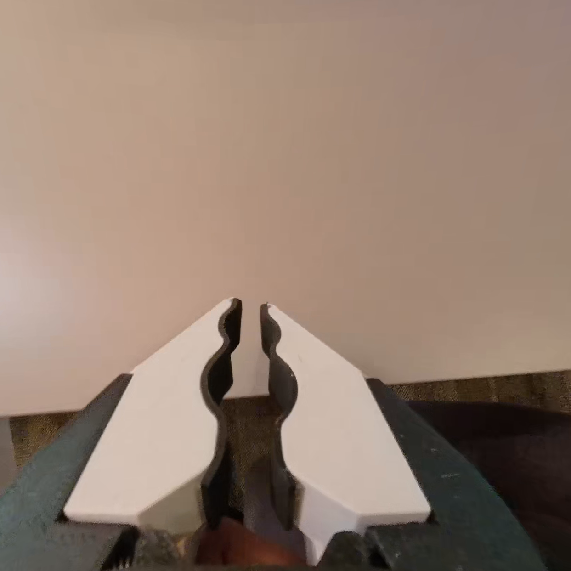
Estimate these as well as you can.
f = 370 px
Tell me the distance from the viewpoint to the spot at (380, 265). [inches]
I'd say 8.6 inches.
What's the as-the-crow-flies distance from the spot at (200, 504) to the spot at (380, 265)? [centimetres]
Around 17.7 centimetres, point to point.
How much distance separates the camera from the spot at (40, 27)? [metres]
About 0.254 metres.
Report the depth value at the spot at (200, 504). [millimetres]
Estimated at 62 millimetres.
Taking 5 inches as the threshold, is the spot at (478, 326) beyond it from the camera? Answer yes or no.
Yes
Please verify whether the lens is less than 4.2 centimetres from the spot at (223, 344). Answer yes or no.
No
